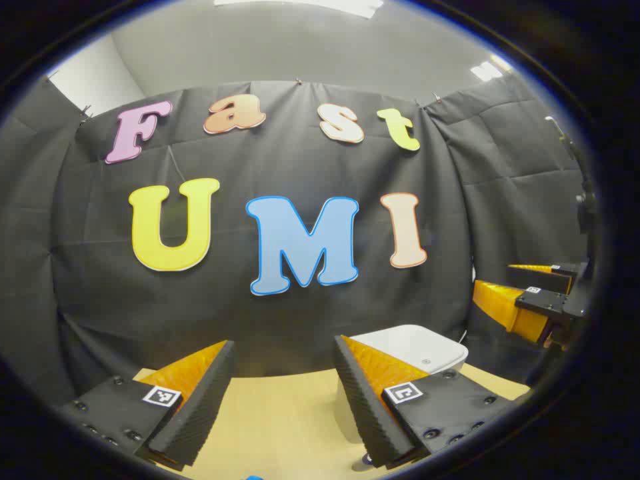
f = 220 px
From where this photo was taken, how far away is point x=397, y=301? Use a full sentence.
=> The distance from the camera to point x=397, y=301 is 76.1 centimetres.
what is distance between point x=397, y=301 and point x=217, y=147
Use a full sentence.
=> Point x=397, y=301 and point x=217, y=147 are 92.4 centimetres apart.
Which is closer: point x=427, y=187, point x=183, y=349? Use a full sentence.
=> Measured from the camera, the closer of point x=427, y=187 and point x=183, y=349 is point x=183, y=349.
What distance separates point x=143, y=132 from the camera? Use a full sentence.
=> The depth at point x=143, y=132 is 53.8 centimetres.
